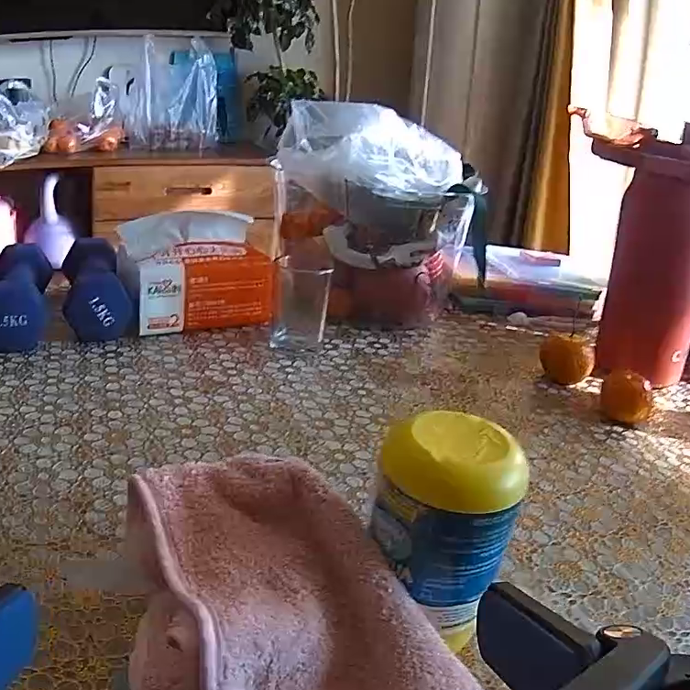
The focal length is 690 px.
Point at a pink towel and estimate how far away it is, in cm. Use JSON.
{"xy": [303, 664], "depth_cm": 24.7}
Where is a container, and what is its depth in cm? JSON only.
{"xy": [451, 474], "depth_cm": 24.7}
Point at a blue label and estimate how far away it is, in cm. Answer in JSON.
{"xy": [441, 553], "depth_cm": 25.6}
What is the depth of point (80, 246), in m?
0.673
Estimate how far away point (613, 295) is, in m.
0.602
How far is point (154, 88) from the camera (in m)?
1.704
